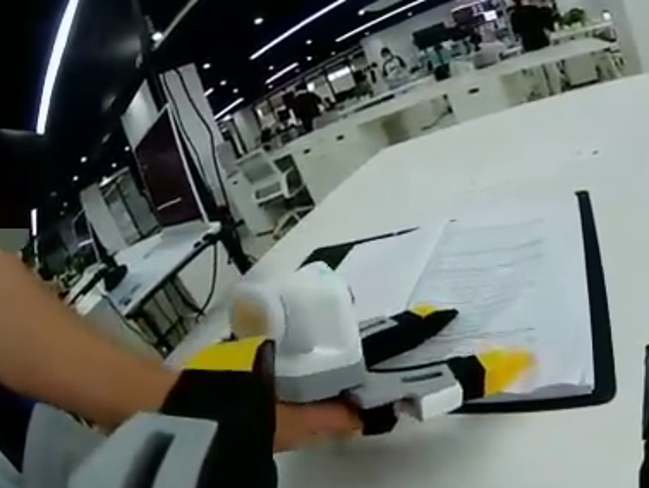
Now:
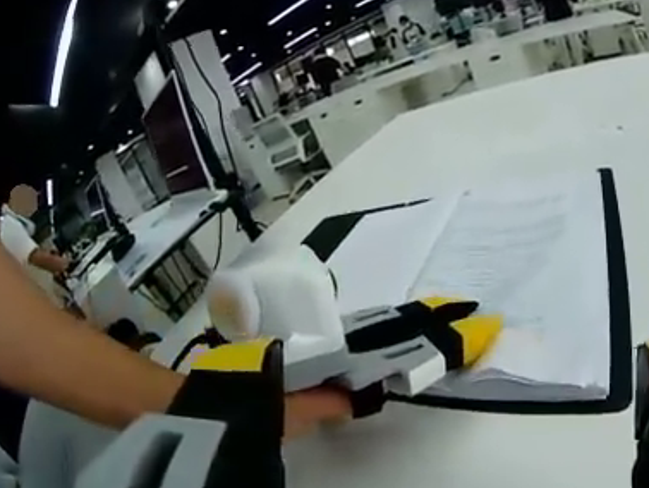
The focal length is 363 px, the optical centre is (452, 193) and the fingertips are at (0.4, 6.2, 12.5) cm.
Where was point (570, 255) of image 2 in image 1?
[553, 272]
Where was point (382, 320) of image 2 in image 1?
[380, 330]
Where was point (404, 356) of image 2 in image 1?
[421, 382]
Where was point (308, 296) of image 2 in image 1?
[331, 309]
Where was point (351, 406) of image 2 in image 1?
[361, 423]
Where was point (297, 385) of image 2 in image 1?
[311, 397]
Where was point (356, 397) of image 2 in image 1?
[366, 415]
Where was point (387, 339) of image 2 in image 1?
[386, 350]
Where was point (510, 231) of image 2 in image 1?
[495, 253]
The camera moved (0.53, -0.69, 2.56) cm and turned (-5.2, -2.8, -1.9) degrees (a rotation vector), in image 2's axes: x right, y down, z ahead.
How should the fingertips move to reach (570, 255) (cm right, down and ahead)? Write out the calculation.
In image 1: (553, 272)
Lens distortion: small
Corrected for the turn = (553, 272) rotated by (5.2, 2.8, 1.9) degrees = (568, 243)
Shift in y = 243 - 255 = -12 px
Pixels from centre = 243 - 193 = 50 px
Depth = (focal length × move down - pixels from centre × move ahead) / shift = (363 × (-0.69) - 50 × 2.56) / (-12) = (-250.47 - 128) / (-12) = -378.47 / (-12) = 31.5 cm
Right of the camera ≈ 10.8 cm
Down from the camera ≈ 5.6 cm
Offset = (right, down, depth) - fingertips = (10.8, 5.6, 31.5) - (0.4, 6.2, 12.5) = (10.4, -0.6, 19.0) cm
Between the fingers? no
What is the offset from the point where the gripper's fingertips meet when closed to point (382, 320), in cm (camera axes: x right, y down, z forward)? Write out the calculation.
In image 1: (380, 330)
Lens distortion: too large to triangulate
Depth by eye ≈ 25.3 cm
Right of the camera ≈ -5.2 cm
Down from the camera ≈ 9.3 cm
Offset = (right, down, depth) - fingertips = (-5.2, 9.3, 25.3) - (0.4, 6.2, 12.5) = (-5.6, 3.1, 12.8) cm
Between the fingers? no
